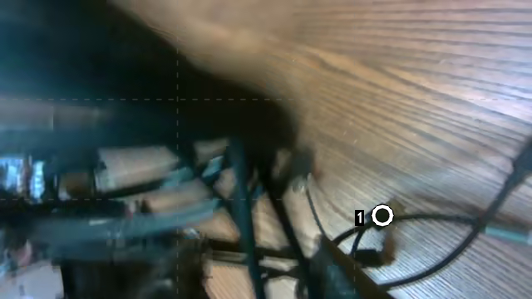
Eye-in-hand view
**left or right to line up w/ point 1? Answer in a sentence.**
In this image, point 1 sits on the gripper's right.

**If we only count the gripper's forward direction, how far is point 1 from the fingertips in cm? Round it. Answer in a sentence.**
The remaining forward travel before the fingers are even with point 1 is 11 centimetres.

